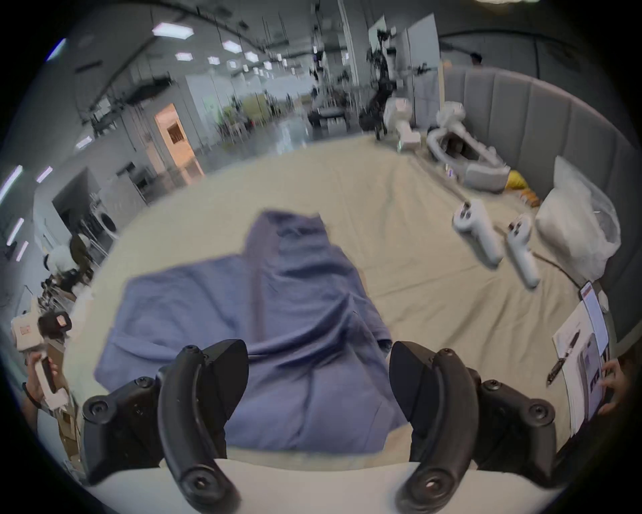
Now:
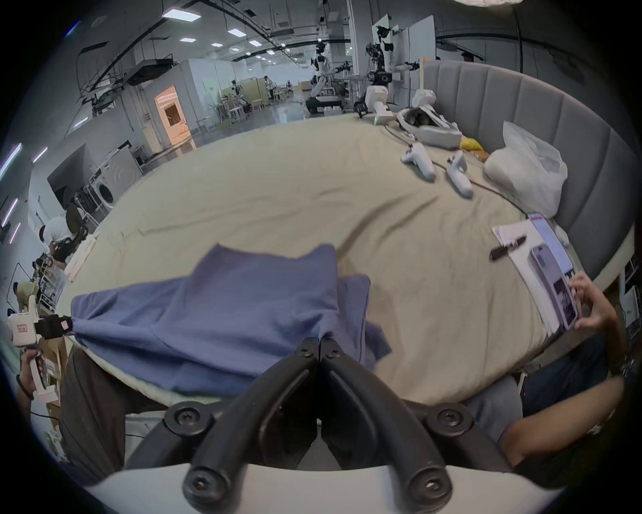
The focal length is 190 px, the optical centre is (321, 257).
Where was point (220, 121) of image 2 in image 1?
[222, 140]
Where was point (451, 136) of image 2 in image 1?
[500, 176]
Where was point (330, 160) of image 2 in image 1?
[364, 230]
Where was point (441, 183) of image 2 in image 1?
[504, 264]
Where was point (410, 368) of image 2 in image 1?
out of view
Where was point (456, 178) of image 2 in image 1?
[523, 259]
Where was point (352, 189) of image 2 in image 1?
[407, 303]
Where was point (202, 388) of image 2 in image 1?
out of view
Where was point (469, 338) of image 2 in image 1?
out of view
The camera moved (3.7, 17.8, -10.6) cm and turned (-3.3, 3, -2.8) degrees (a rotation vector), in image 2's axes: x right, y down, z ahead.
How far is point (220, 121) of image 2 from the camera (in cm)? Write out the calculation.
In image 1: (222, 140)
Lens distortion: too large to triangulate
Estimated depth ≈ 472.2 cm
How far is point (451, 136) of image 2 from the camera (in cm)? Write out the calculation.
In image 1: (500, 176)
Lens distortion: too large to triangulate
Estimated depth ≈ 41.6 cm
